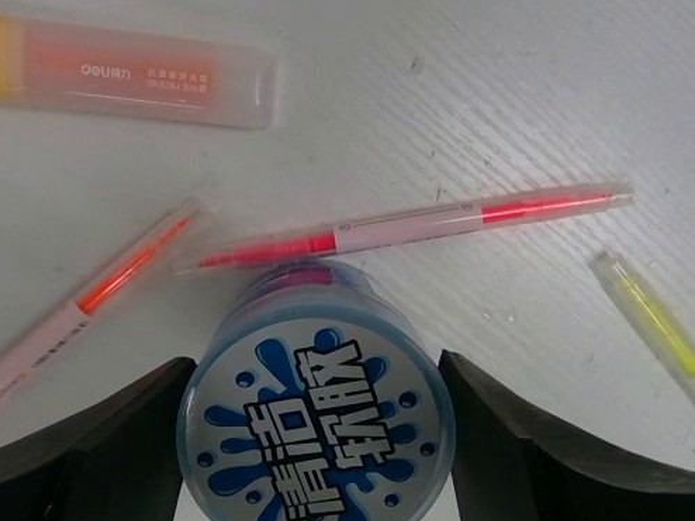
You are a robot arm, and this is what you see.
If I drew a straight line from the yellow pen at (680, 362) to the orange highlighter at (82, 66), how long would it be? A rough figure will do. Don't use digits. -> twenty-two centimetres
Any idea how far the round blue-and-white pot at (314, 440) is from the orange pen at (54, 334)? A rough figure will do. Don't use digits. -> eleven centimetres
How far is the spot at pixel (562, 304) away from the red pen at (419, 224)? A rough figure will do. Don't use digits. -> six centimetres
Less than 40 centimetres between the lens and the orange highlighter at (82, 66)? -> yes
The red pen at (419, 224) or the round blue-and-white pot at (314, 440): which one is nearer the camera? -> the round blue-and-white pot
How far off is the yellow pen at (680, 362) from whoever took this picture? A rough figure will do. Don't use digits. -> twenty centimetres
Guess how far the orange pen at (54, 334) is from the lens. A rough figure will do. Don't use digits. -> eighteen centimetres
